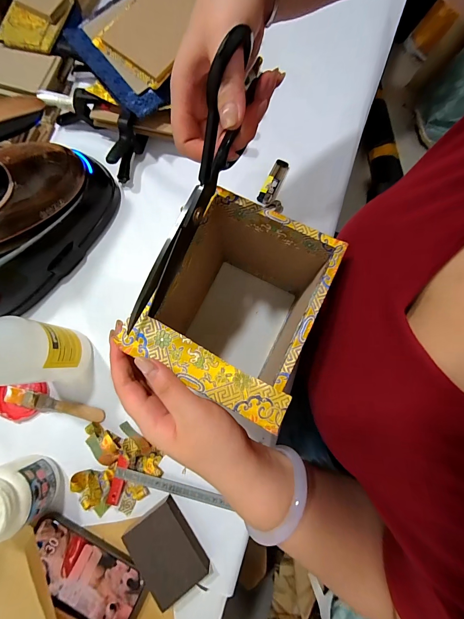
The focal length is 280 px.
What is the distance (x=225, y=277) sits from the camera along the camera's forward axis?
44.3cm

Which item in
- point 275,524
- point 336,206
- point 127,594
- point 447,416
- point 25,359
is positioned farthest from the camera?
point 336,206

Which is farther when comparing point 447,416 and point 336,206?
point 336,206

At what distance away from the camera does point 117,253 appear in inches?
18.02

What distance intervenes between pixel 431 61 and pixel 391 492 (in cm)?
173.0

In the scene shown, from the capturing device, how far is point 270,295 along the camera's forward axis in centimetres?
43.9

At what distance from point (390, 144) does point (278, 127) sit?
0.969m

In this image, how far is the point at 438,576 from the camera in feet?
0.551

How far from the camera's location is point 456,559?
161mm

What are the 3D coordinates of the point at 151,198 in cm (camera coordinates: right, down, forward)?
(-13.9, -19.0, 47.7)

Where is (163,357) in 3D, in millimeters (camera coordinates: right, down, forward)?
(-60, 42, 243)

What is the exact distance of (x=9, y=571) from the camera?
383 millimetres

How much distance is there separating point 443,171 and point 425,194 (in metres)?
0.020

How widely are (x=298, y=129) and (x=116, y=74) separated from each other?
1.093ft

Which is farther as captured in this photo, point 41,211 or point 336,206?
point 336,206

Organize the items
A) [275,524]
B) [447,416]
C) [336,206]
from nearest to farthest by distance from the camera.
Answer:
[447,416] < [275,524] < [336,206]

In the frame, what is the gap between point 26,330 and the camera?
311 mm

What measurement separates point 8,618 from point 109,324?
1.271 feet

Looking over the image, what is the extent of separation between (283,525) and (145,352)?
0.633 ft

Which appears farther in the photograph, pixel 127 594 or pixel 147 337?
pixel 127 594

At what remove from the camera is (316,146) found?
1.908ft

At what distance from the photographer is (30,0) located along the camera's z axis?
19.06 inches

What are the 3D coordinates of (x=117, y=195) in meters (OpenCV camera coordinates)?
(-0.191, -0.190, 0.464)
